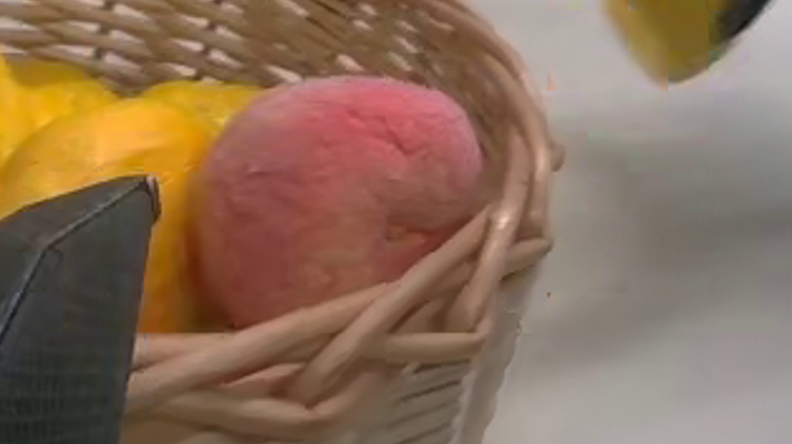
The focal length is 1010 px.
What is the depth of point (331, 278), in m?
0.179
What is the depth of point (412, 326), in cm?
15.7
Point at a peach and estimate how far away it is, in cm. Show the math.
Location: (339, 180)
Endpoints: (196, 228), (475, 140)
Size in the image = √((475 − 196)² + (228 − 140)²) = 293 px
Physical size ≈ 5.5 cm
Depth = focal length × physical size / size in the image = 1010 × 5.5 / 293 = 19.0 cm
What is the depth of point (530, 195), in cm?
18.7
